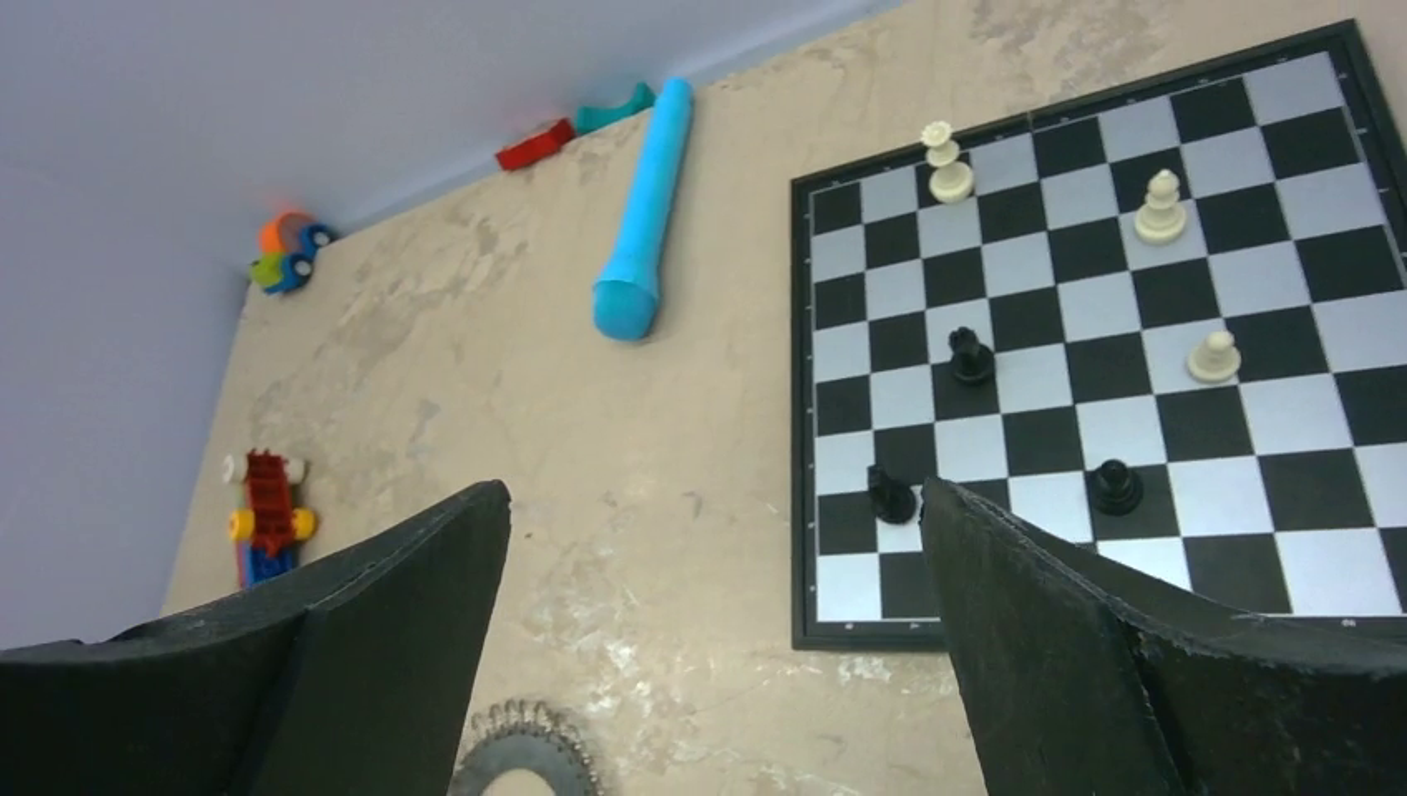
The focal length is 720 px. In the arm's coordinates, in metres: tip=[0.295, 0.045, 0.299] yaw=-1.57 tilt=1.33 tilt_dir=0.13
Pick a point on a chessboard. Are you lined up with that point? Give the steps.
Chessboard: pixel (1263, 455)
Where the gripper would land if lowered vertically: (971, 680)
Gap right in the image ≈ 0.146 m
Gap up in the image ≈ 0.087 m
Image right, in the arm's axes = (cos(yaw), sin(yaw)) = (cos(-1.57), sin(-1.57)) = (0.001, -1.000)
Image up, in the arm's axes = (-sin(yaw), cos(yaw)) = (1.000, 0.001)
Move = gap right * image right + gap up * image up = 0.146 * (0.001, -1.000) + 0.087 * (1.000, 0.001) = (0.087, -0.146) m
Goal = tip + move = (0.295, 0.045) + (0.087, -0.146) = (0.382, -0.101) m
Distance to move = sqrt(0.087^2 + (-0.146)^2) = 0.170 m
Lined up (within 0.02 m)? 0.170 >= 0.02, so no
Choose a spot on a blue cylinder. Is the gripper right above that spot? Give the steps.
Blue cylinder: pixel (628, 282)
Where the gripper would land if lowered vertically: (971, 680)
Gap right in the image ≈ -0.186 m
Gap up in the image ≈ 0.276 m
Image right, in the arm's axes = (cos(yaw), sin(yaw)) = (cos(-1.57), sin(-1.57)) = (0.001, -1.000)
Image up, in the arm's axes = (-sin(yaw), cos(yaw)) = (1.000, 0.001)
Move = gap right * image right + gap up * image up = -0.186 * (0.001, -1.000) + 0.276 * (1.000, 0.001) = (0.276, 0.186) m
Goal = tip + move = (0.295, 0.045) + (0.276, 0.186) = (0.571, 0.231) m
Distance to move = sqrt(0.276^2 + 0.186^2) = 0.333 m
Lined up (within 0.02 m)? 0.333 >= 0.02, so no
